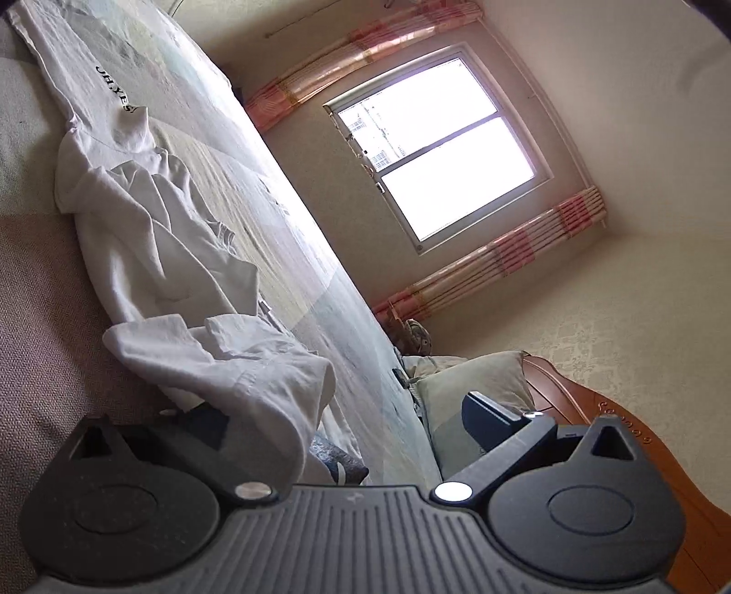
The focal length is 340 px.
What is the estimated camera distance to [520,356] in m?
1.159

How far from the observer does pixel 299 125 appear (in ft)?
7.518

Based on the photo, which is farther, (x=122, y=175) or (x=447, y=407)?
(x=447, y=407)

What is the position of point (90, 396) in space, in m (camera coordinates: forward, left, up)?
(0.126, 0.129, -0.040)

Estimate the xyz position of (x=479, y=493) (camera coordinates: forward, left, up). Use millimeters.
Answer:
(55, -24, -34)

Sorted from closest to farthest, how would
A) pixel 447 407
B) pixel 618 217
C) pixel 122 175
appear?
pixel 122 175
pixel 447 407
pixel 618 217

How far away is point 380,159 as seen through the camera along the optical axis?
2479 millimetres

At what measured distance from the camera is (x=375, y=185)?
241.8cm

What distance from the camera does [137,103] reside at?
0.995 ft

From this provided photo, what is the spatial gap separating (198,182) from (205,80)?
693 millimetres

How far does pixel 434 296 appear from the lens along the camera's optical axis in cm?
242.7

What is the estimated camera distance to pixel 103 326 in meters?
0.156

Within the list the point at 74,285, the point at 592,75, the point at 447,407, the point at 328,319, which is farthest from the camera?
the point at 592,75

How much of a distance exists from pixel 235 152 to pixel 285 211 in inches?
8.46

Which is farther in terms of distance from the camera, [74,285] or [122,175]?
[122,175]

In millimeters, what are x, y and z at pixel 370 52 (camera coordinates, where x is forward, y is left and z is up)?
(2020, -120, 1985)

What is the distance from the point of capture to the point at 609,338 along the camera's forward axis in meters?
1.376

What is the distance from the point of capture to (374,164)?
2486 millimetres

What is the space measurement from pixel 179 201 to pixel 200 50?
1362mm

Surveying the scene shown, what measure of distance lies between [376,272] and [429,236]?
0.510 metres

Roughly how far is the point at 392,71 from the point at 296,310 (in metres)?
2.628

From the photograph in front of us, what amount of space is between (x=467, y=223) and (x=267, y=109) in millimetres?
1753

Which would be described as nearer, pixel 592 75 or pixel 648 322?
pixel 648 322
